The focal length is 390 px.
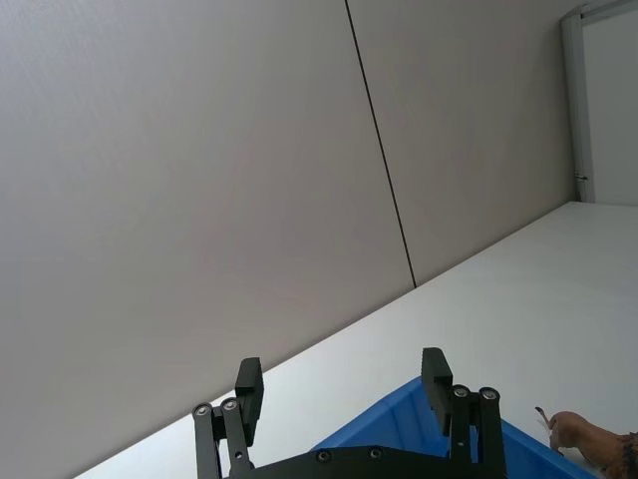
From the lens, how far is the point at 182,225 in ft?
1.583

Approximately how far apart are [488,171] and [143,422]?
654 millimetres

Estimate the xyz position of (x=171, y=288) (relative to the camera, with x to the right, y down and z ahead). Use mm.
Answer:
(-184, 69, 486)

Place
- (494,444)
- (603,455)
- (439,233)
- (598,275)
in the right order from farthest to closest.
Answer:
(439,233), (598,275), (603,455), (494,444)

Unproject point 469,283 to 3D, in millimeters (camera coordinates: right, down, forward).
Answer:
(236, 80, 624)

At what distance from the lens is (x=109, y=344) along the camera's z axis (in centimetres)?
45.9

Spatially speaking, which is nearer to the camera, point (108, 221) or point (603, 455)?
point (603, 455)

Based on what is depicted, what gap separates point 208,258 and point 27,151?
223 millimetres

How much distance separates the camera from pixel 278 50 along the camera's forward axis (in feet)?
1.659

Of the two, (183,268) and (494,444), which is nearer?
(494,444)

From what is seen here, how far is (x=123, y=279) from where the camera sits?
46.0 cm

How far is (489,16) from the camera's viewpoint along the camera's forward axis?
0.632 m

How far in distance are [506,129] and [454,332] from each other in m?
0.388

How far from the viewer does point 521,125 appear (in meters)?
0.700

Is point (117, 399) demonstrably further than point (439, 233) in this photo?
No

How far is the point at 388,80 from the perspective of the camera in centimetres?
58.0

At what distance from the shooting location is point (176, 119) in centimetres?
46.4

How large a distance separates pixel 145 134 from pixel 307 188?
0.705ft

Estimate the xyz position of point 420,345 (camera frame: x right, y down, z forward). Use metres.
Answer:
(0.131, 0.147, 0.515)

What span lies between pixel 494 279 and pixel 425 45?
37.6 centimetres

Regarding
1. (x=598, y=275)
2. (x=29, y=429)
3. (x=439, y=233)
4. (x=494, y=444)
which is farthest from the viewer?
(x=439, y=233)

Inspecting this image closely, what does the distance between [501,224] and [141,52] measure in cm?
63.6

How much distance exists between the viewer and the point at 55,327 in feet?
1.419
